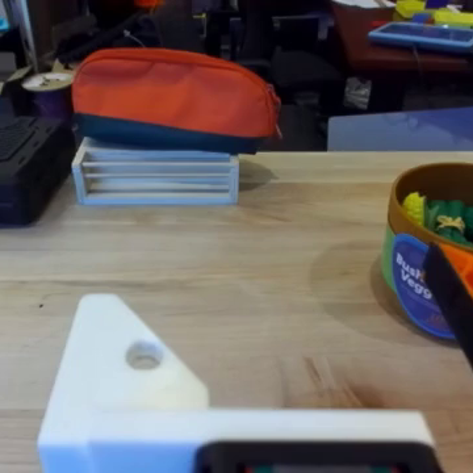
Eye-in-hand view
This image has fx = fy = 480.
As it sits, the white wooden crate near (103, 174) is 56 mm tall.
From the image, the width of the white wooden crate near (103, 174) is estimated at 61 mm.
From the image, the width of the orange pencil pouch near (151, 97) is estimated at 101 mm.
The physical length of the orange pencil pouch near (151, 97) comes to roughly 230 mm.
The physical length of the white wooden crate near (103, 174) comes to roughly 185 mm.
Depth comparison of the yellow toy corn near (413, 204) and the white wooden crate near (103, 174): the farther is the white wooden crate.
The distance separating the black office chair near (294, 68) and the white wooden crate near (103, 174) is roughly 1850 mm.
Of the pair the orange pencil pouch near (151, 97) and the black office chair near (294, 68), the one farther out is the black office chair.
